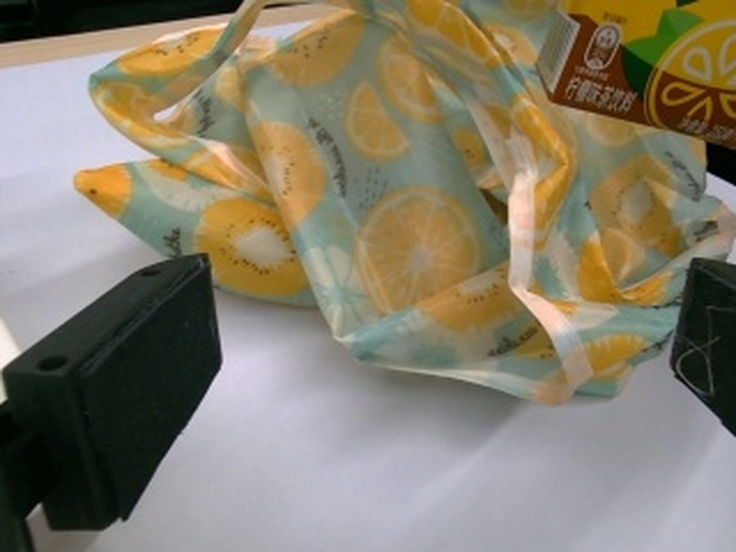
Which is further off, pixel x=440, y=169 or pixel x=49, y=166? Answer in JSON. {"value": "pixel x=49, y=166"}
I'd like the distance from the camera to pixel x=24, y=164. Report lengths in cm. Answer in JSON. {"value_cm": 28.6}
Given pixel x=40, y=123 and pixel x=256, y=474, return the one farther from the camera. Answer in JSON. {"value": "pixel x=40, y=123"}
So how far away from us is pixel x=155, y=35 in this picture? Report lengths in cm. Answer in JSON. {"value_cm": 44.4}
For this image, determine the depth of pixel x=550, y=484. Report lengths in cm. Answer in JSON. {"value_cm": 17.9}
